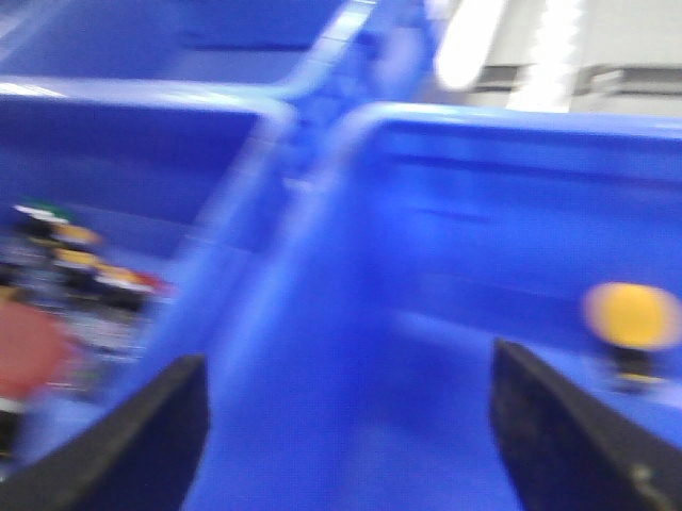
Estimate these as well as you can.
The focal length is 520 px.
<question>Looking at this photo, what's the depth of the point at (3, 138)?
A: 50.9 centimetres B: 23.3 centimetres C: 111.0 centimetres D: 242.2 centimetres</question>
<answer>A</answer>
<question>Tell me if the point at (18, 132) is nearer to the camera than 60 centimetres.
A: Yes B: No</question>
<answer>A</answer>
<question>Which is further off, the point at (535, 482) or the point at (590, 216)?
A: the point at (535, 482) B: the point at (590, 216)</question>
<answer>B</answer>
